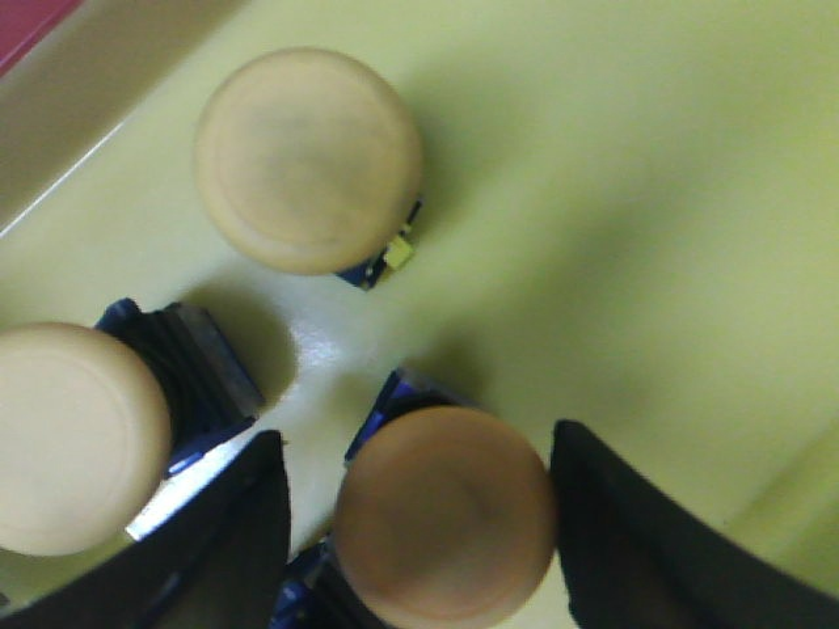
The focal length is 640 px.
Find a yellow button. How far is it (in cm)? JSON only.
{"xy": [310, 147], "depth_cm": 10.9}
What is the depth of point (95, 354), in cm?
10.7
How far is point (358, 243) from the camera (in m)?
0.110
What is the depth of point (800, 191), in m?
0.187
